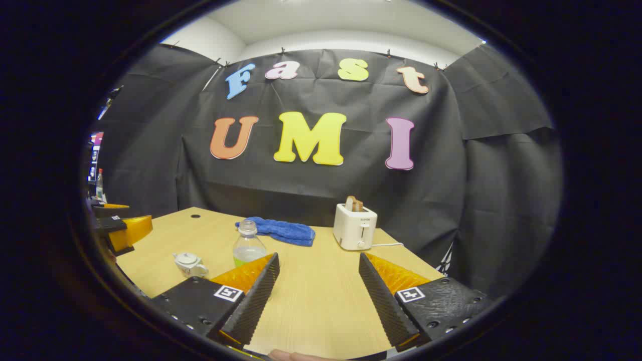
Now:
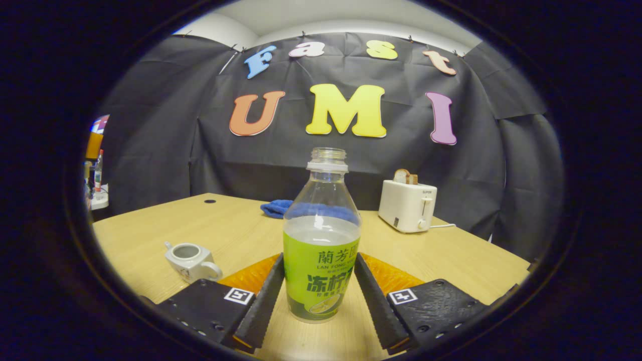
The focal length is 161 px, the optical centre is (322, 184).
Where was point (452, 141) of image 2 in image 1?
[408, 166]
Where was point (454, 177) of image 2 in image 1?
[410, 199]
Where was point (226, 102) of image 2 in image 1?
[208, 123]
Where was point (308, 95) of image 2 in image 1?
[277, 122]
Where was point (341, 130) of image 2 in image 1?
[303, 158]
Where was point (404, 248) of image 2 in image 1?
[338, 264]
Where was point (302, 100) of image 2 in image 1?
[272, 127]
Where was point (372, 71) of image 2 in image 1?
[339, 96]
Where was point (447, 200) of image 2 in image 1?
[402, 220]
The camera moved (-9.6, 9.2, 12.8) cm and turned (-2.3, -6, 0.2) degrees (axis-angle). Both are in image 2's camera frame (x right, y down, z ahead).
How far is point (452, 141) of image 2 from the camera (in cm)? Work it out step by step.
Match in image 1: (408, 166)
Lens distortion: too large to triangulate
Depth ≈ 54.7 cm
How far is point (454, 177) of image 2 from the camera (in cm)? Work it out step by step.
Match in image 1: (410, 199)
Lens distortion: too large to triangulate
Depth ≈ 57.1 cm
